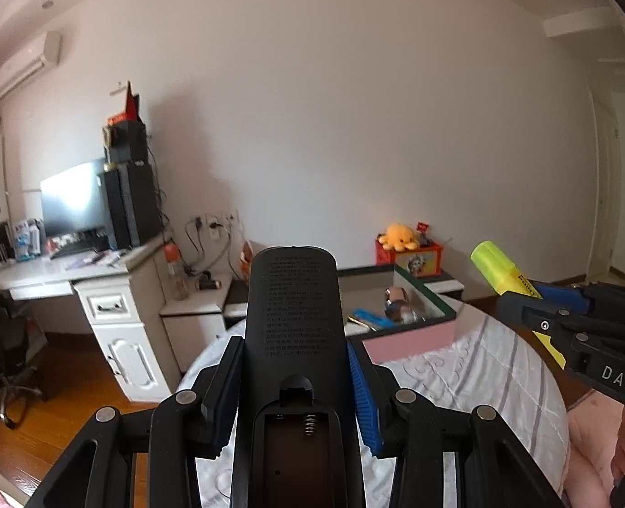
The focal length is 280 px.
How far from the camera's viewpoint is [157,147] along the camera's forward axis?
4.038 feet

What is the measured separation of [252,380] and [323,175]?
138.7 centimetres

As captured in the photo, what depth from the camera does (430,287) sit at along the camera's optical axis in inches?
50.88

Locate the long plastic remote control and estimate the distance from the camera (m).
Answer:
[295, 382], 0.094 m

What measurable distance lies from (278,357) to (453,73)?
6.367ft

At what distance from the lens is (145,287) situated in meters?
0.995

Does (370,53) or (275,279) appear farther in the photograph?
(370,53)

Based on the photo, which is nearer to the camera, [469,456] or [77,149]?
[469,456]

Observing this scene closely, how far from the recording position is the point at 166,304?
115.7cm

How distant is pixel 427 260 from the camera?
138.7 centimetres

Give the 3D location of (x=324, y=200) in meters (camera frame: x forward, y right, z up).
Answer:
(1.440, 0.062, 0.276)

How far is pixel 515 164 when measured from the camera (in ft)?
5.036

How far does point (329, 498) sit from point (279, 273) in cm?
10.2

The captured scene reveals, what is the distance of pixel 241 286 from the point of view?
1.386 metres

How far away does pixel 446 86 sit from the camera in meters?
1.350

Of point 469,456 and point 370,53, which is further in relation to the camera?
point 370,53

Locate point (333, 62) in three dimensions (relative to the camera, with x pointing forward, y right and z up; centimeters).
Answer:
(124.9, 12.9, 102.9)
